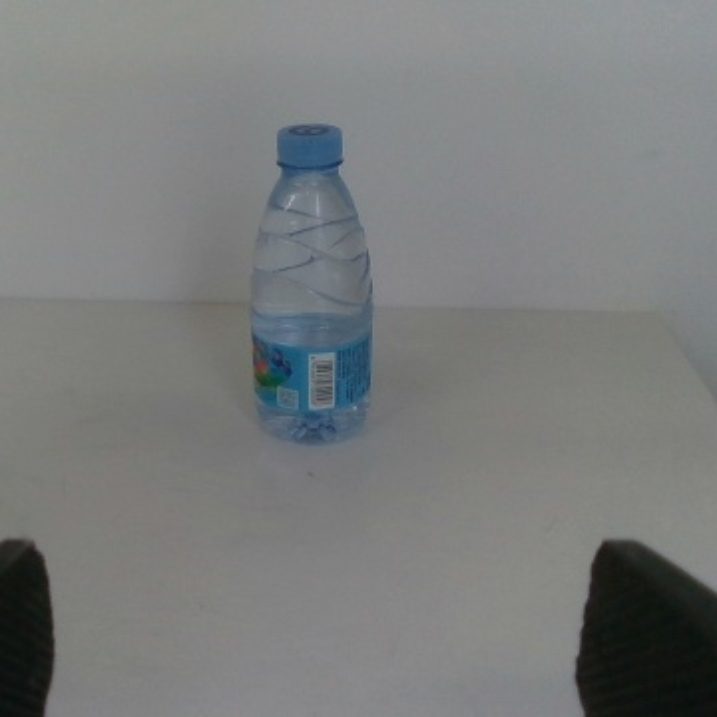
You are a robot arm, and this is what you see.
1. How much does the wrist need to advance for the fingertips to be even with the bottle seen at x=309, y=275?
roughly 33.9 cm
